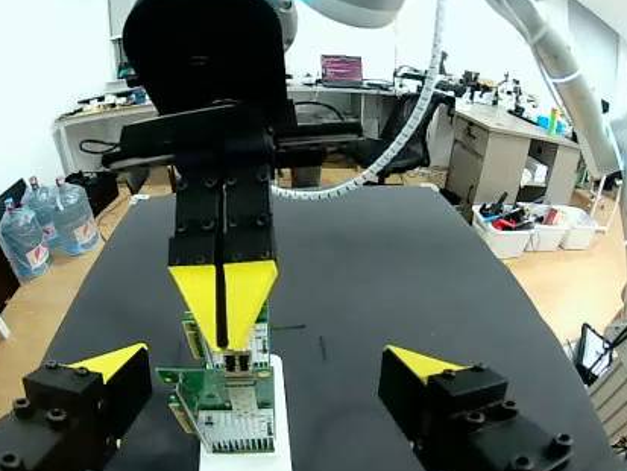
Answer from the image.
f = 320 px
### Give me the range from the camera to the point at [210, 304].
About 12.1 cm.

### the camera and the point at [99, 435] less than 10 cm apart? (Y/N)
Y.

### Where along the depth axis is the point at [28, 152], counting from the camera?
About 160.3 cm.

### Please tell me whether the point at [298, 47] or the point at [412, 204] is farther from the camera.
The point at [298, 47].

